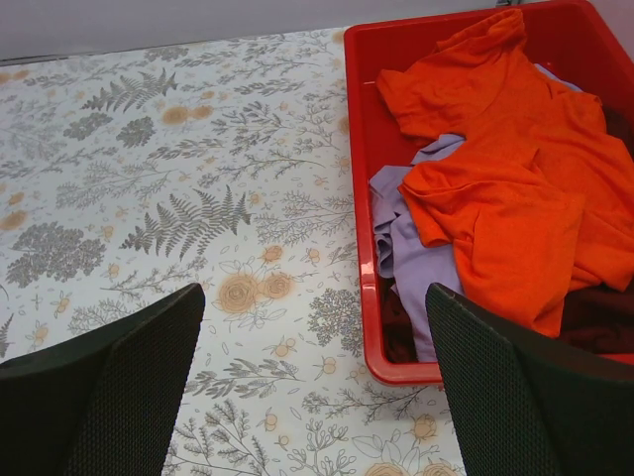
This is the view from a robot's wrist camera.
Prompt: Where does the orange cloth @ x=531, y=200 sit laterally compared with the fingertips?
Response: right by 7.0 inches

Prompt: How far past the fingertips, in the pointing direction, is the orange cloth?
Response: 6.0 inches

